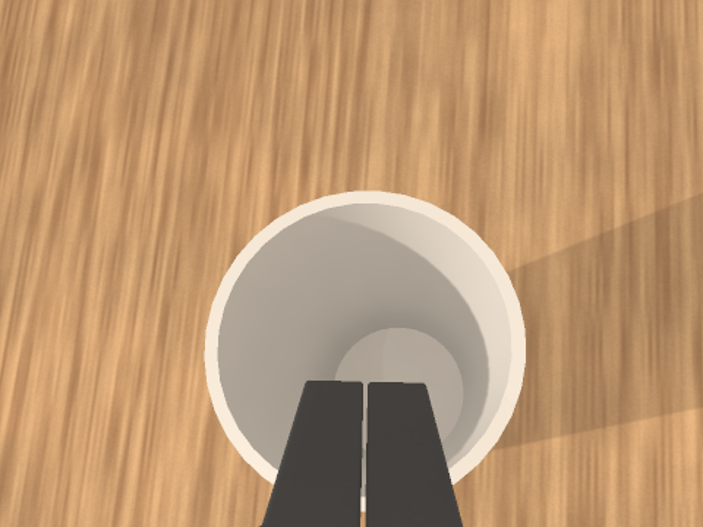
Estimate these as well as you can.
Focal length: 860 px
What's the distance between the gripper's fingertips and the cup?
It's 14.0 cm.
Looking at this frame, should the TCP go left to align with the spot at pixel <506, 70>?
no
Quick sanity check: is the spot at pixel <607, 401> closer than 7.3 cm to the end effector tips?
no
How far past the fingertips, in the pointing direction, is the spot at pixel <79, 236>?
17.9 cm in the pointing direction.
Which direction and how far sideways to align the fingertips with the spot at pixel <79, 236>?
For the spot at pixel <79, 236>: 10.8 cm to the left.
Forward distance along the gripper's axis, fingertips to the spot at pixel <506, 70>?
Approx. 19.3 cm.
